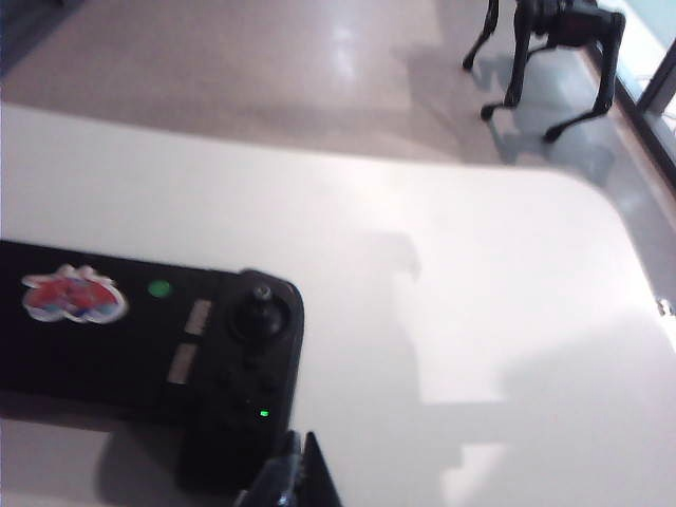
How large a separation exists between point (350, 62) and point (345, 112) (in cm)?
36.4

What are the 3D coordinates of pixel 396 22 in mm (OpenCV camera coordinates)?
(243, -1062, 2235)

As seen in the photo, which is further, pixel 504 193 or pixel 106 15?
pixel 106 15

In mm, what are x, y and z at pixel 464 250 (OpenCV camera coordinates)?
(83, -1, 330)

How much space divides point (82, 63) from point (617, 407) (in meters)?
1.919

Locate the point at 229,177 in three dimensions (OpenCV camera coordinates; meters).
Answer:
(-0.084, -0.054, 0.352)

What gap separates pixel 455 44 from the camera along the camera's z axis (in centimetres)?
215.2

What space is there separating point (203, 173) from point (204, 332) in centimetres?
16.2

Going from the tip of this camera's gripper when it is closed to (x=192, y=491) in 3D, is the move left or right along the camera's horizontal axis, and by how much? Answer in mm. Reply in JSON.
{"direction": "left", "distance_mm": 52}

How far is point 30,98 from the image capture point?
4.959 ft

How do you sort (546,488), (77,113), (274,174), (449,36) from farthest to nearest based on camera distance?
(449,36), (77,113), (274,174), (546,488)

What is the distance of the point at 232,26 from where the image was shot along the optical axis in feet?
6.594

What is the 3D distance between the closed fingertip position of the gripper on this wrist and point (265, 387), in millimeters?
113

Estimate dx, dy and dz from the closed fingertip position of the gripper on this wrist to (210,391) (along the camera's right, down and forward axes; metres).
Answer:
(-0.047, 0.021, 0.107)

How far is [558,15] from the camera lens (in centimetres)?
138.1

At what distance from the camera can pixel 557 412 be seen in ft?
0.849

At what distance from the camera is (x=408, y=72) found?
1.931 metres

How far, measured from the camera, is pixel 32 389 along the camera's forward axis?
0.206m

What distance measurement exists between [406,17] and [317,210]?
2248 mm

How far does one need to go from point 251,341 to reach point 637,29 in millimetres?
2360

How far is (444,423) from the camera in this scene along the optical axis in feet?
0.812

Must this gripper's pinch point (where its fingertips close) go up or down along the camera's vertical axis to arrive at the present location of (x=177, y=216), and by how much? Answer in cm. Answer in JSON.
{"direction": "up", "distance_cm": 6.1}

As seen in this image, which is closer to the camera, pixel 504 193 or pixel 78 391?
pixel 78 391

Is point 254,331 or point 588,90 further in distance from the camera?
point 588,90

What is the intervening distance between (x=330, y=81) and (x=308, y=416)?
5.648 feet

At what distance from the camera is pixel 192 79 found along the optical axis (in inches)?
66.92

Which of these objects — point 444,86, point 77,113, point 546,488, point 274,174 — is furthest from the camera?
point 444,86
